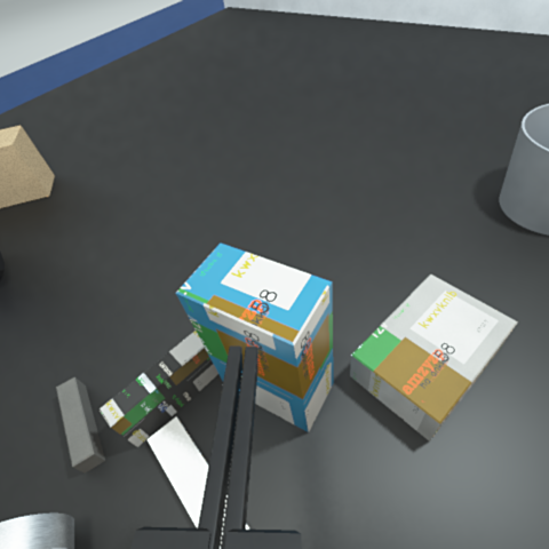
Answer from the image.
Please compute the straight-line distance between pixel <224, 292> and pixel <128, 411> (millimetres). 99
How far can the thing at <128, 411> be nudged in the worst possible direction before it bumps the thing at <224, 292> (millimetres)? 7
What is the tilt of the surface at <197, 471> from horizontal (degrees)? 0
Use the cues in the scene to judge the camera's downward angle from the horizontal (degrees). 49
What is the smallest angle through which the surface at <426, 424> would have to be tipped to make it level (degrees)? 90
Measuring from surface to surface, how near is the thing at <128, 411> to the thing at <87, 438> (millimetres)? 16
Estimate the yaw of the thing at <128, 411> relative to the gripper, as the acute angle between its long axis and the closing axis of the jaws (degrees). 46
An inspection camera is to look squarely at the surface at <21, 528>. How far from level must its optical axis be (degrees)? 52
